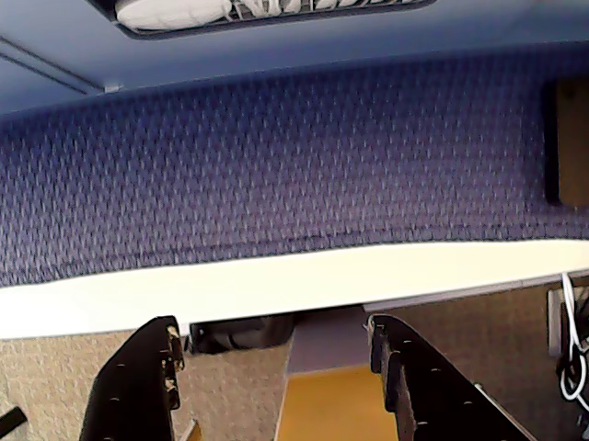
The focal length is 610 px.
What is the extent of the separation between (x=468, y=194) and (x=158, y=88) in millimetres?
169

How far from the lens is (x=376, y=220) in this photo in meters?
0.309

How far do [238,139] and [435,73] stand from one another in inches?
4.14

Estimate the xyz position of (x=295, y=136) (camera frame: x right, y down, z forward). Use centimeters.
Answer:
(-1.1, -4.1, 30.8)

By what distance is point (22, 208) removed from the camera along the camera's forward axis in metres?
0.327

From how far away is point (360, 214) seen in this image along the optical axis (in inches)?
12.19

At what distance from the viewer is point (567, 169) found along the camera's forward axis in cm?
27.7

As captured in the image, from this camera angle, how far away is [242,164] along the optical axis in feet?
1.026

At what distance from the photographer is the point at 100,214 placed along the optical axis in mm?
323

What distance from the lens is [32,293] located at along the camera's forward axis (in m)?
0.366

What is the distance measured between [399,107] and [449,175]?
4.2 cm

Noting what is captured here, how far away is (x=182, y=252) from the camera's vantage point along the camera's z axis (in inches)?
12.68

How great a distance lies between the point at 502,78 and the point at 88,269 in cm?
24.2

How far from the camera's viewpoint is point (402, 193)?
1.004 ft

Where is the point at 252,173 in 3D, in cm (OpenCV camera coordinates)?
(-3.3, -2.3, 31.3)

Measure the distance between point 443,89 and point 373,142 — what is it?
44 mm

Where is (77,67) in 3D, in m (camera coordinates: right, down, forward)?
(-0.113, -0.071, 0.279)
